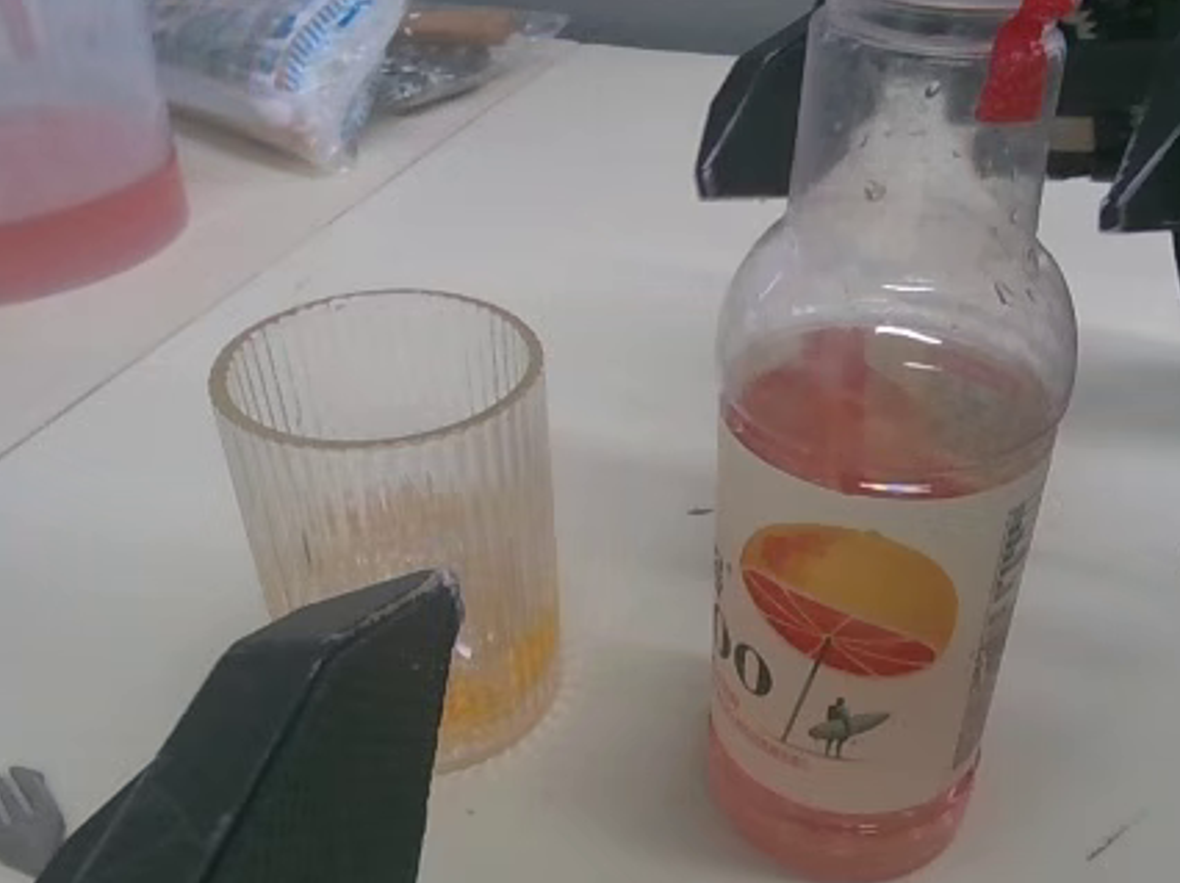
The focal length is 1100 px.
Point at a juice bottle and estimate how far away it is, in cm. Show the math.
Position in the image: (901, 319)
Edges: (718, 346), (1072, 364)
Apparent span = sqrt((1072 - 718)^2 + (364 - 346)^2) = 354 px
Actual span: about 5.9 cm
Depth = focal length * actual span / apparent span = 1100 * 5.9 / 354 = 18.3 cm
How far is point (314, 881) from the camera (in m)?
0.07
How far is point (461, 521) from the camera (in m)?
0.23
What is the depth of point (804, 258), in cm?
17.8
